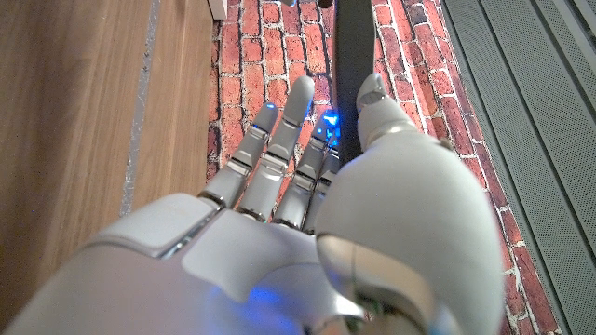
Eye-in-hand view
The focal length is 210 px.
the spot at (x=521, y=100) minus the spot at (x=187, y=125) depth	634 mm
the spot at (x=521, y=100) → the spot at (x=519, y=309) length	1079 mm
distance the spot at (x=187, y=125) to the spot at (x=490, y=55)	1653 mm
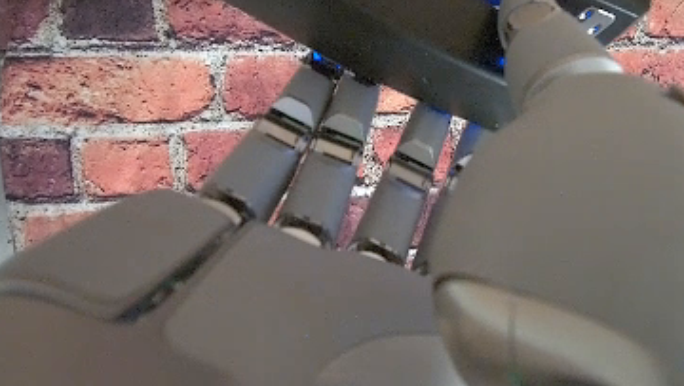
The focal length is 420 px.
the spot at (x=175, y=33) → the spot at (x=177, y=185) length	138 mm
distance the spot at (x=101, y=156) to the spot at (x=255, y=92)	159 mm
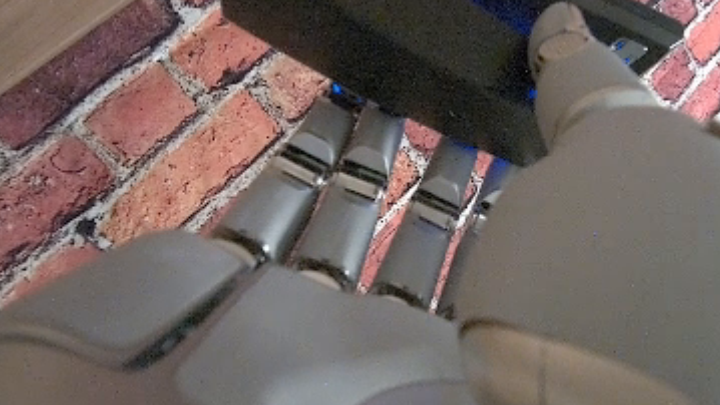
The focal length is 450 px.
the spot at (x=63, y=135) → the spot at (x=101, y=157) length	34 mm
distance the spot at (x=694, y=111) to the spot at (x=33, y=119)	808 mm
